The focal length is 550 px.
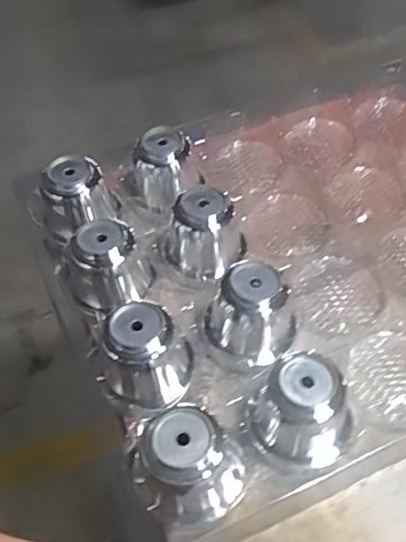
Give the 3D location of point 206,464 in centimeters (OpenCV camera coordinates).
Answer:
(0.2, 14.2, 39.6)

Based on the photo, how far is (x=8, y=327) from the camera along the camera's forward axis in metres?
1.417

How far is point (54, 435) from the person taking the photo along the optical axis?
1.275m

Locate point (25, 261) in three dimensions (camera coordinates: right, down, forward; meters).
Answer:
(-0.491, -0.026, 1.544)

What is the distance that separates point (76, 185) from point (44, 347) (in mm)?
813

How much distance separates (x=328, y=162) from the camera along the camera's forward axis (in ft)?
2.271

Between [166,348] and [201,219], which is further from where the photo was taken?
[201,219]

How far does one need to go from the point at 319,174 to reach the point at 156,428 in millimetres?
403

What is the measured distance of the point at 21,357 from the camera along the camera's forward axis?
132.1cm

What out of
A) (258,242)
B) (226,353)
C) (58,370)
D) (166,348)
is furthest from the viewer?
(58,370)

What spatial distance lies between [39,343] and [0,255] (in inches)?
15.78

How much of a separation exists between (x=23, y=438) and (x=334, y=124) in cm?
99.6

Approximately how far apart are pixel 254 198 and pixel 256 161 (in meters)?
0.061

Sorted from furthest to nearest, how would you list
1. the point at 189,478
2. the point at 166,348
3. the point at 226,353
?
1. the point at 226,353
2. the point at 166,348
3. the point at 189,478

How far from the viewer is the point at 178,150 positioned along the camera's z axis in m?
0.612

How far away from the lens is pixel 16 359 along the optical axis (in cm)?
132.3

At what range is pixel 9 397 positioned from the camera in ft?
4.290

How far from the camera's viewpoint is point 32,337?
132.4cm

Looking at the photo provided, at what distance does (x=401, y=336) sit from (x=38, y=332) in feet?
3.253

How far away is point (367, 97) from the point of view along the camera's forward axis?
786 millimetres

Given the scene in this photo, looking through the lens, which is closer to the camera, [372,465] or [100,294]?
[372,465]

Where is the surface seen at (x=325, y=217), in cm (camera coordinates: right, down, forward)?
(14.5, -6.3, 64.6)

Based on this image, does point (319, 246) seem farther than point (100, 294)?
Yes
